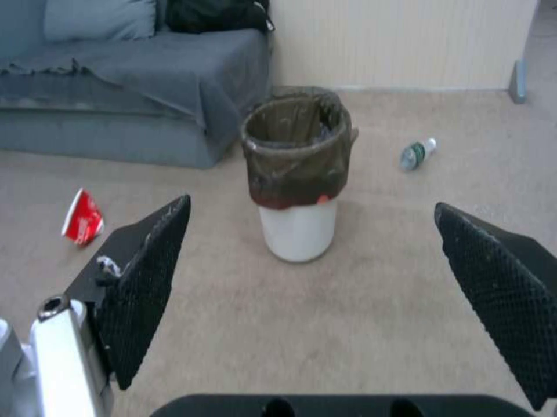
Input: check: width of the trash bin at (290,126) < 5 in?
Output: no
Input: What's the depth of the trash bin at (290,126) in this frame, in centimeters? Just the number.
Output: 77.1
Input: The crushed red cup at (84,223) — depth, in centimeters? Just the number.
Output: 85.4
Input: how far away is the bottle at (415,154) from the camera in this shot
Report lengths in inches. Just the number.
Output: 36.7
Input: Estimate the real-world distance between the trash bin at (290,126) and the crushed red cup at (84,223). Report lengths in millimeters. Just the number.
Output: 653
